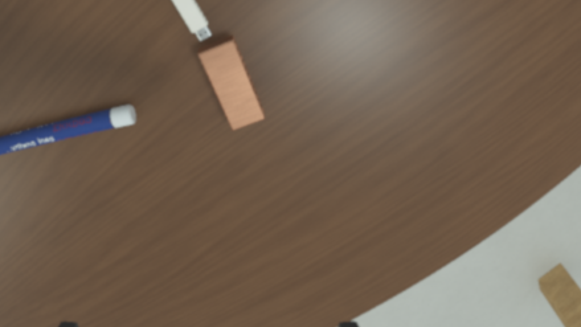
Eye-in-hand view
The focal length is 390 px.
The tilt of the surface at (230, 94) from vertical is 90°.
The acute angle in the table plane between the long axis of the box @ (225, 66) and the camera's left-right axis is 72°.
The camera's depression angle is 57°.
